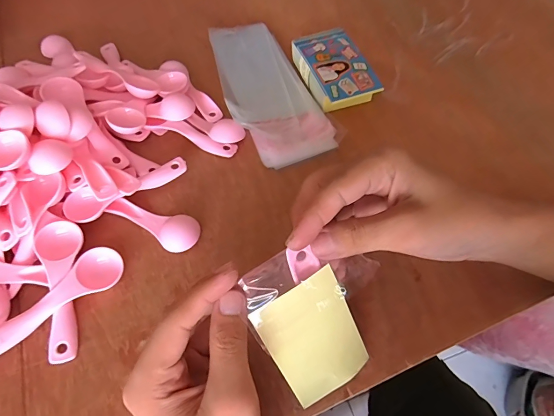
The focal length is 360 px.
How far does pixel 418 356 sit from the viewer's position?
0.28m

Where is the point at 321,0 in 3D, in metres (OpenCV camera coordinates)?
(0.067, -0.312, 0.549)

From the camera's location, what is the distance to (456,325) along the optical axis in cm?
29.4

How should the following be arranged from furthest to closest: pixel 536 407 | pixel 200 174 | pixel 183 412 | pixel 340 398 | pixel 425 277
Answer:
pixel 536 407
pixel 200 174
pixel 425 277
pixel 340 398
pixel 183 412

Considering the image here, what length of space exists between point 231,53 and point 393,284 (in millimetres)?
342

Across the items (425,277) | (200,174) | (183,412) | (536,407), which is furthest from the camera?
(536,407)

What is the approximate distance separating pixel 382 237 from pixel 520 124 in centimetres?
31.0

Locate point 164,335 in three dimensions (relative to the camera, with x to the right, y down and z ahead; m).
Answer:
(-0.060, 0.067, 0.192)

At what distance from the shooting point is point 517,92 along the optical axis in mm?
438

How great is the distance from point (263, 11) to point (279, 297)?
465 mm

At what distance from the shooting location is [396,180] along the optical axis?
0.22 m

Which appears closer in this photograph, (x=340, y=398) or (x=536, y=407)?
(x=340, y=398)

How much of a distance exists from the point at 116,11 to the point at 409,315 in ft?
1.90

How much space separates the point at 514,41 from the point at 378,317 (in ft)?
1.42

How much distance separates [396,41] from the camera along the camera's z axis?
486 millimetres

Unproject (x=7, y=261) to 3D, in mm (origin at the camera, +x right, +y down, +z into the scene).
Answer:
(-232, 46, 313)

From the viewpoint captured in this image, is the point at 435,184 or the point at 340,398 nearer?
the point at 435,184

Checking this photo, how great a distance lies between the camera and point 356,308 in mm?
300

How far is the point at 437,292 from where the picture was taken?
310mm

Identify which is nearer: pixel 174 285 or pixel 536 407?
pixel 174 285

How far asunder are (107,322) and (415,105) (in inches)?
15.40

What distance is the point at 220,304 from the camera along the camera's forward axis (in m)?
0.21

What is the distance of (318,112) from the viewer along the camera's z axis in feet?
1.33
